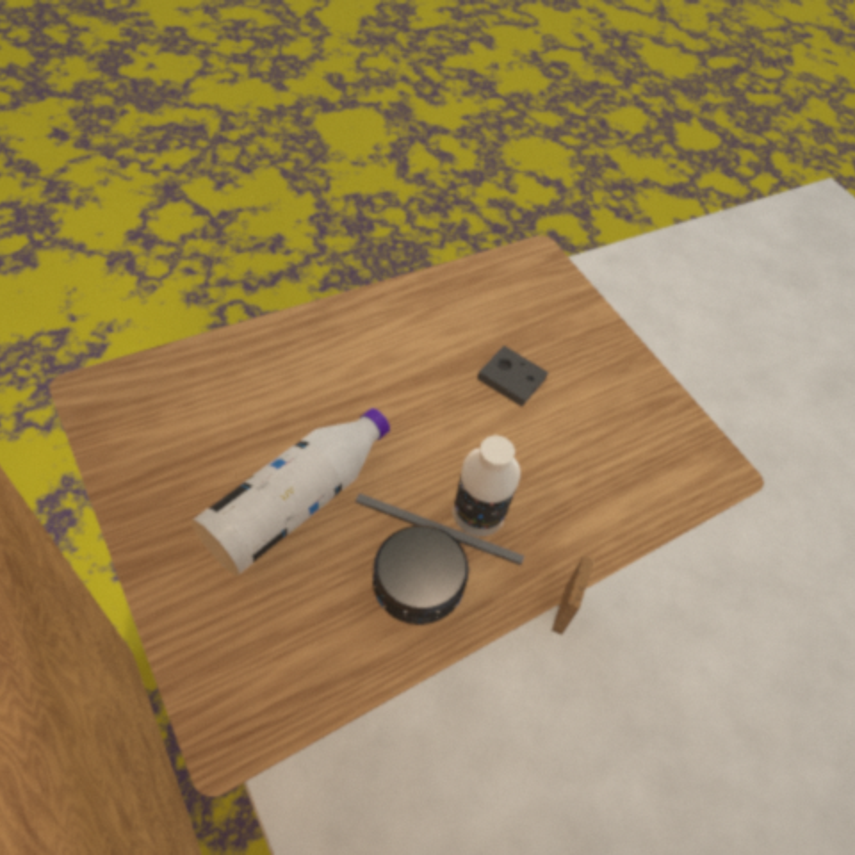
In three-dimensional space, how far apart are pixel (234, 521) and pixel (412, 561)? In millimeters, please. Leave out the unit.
155
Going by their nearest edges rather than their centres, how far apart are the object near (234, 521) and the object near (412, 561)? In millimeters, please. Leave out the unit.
67
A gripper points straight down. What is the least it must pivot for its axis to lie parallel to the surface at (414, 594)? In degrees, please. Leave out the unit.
90
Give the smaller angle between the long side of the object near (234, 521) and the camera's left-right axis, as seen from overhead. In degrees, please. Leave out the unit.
47
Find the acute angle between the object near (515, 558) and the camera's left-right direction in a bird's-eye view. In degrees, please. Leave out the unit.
22
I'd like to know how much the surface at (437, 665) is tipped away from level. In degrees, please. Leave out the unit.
2
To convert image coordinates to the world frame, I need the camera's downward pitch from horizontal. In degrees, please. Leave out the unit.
54
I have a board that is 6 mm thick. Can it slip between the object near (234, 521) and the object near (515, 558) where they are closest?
yes
